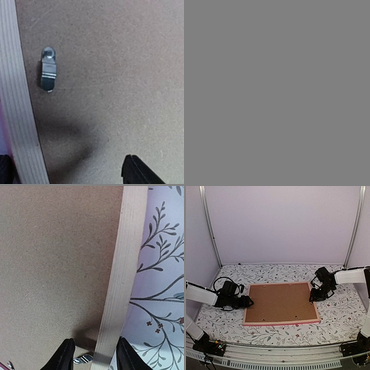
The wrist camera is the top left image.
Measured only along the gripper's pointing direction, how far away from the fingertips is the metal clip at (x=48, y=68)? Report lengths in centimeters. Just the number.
3.4
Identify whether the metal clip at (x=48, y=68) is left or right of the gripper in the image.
left
